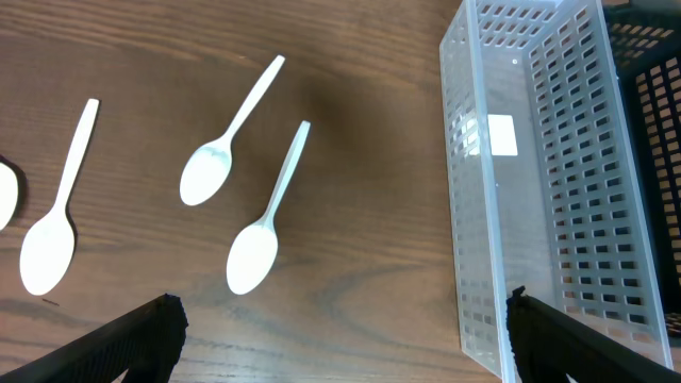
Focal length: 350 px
left/right distance from the fingertips to the black basket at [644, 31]
1. 0.306 meters left
2. 0.306 meters right
Answer:
2
how far in front of the tool tip is the black basket, along the approach
1. 0.315 meters
2. 0.488 meters
Answer:
1
